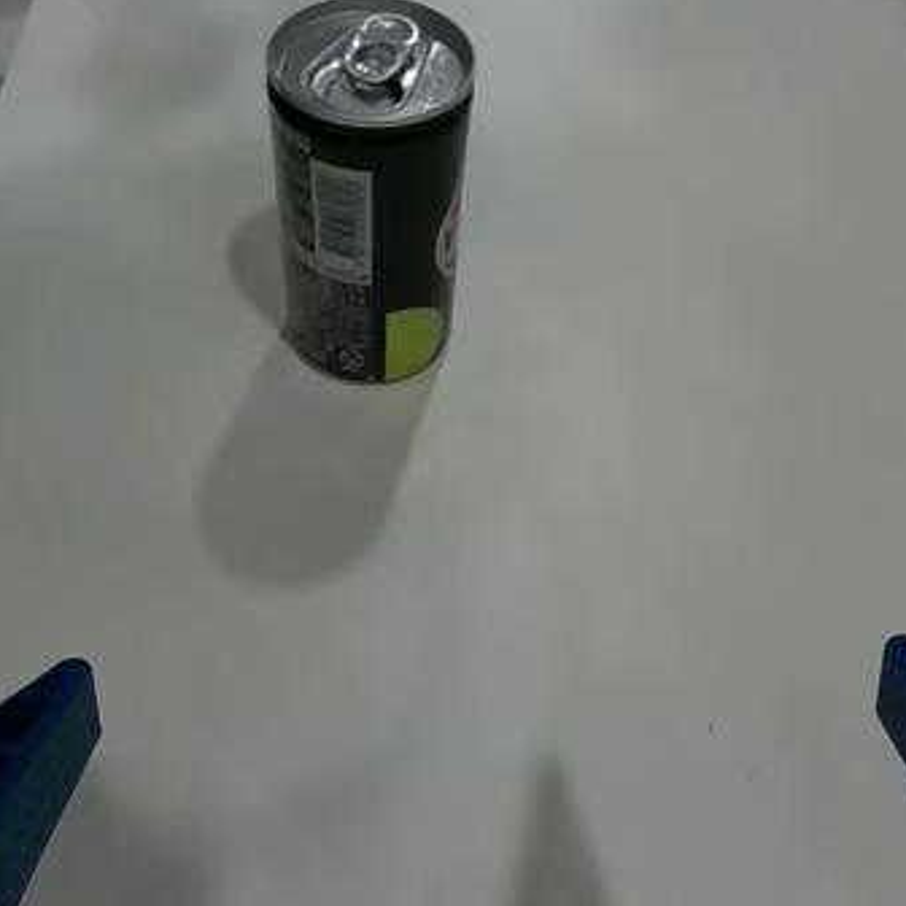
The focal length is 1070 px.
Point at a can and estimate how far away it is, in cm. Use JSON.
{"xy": [370, 122], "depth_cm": 24.8}
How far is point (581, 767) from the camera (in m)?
0.259
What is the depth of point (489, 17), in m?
0.451
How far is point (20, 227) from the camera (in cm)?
35.1
